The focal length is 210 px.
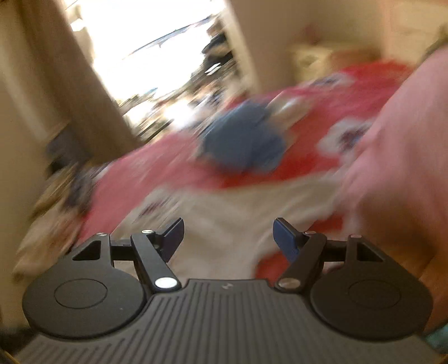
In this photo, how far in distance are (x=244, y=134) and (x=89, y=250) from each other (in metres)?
0.499

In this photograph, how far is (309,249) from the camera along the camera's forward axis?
0.261ft

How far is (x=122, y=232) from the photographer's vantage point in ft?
1.647

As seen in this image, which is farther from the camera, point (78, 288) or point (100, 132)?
point (100, 132)

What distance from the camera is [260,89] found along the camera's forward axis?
1.655 metres

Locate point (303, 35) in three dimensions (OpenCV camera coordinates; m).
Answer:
(0.616, -1.255, 1.326)

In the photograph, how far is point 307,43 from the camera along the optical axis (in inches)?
53.81

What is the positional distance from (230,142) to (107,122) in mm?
1492

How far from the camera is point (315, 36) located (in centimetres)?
131.5

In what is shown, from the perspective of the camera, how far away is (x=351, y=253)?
0.069 metres

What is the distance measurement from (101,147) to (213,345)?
194.7cm

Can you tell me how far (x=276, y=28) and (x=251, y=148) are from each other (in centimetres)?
146.3

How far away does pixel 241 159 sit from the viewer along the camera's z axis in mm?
538

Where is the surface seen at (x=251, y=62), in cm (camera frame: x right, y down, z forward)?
(18.3, -102.7, 151.7)

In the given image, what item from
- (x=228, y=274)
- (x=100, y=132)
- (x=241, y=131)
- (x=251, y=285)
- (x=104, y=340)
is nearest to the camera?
(x=104, y=340)

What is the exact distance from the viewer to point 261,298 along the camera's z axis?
0.053 meters

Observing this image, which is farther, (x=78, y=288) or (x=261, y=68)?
(x=261, y=68)
